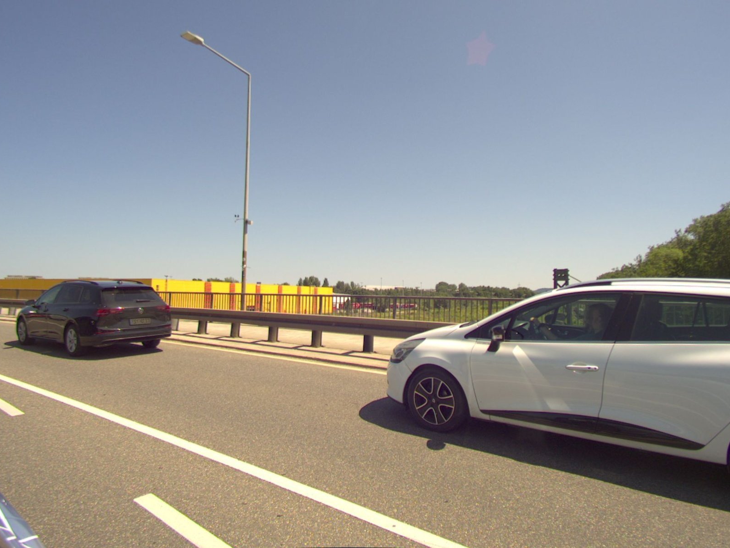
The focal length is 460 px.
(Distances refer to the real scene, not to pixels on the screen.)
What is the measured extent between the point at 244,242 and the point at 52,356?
289 inches

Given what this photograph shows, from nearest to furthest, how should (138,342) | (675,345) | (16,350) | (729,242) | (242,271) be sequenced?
(675,345), (138,342), (16,350), (242,271), (729,242)

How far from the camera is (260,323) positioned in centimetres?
998

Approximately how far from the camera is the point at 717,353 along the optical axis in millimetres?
3163

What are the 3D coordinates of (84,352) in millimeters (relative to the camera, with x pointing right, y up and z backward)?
(-5246, -1431, -8370)

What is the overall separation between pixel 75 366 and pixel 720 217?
83.8m

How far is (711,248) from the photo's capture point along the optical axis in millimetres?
70850

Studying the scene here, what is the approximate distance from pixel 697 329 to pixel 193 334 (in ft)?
36.7

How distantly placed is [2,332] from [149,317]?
8362 mm

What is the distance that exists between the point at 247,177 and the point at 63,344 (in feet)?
26.6

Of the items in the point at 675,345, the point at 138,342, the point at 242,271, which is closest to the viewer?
the point at 675,345

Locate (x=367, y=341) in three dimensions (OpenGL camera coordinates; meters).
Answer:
(0.06, -1.52, -10.57)

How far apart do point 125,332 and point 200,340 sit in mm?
2767

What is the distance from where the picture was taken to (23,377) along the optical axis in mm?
6861

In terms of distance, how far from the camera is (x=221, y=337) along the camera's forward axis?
11.2 m

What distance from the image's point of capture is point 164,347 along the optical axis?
941cm

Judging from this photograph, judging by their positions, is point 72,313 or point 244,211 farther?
point 244,211

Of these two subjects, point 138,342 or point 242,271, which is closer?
point 138,342

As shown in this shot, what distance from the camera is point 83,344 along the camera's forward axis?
8.29 metres

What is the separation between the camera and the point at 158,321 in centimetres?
849

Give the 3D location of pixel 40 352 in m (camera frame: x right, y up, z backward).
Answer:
(-6.94, -1.62, -9.53)

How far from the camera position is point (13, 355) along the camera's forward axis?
29.5ft

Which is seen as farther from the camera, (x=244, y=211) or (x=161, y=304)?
(x=244, y=211)
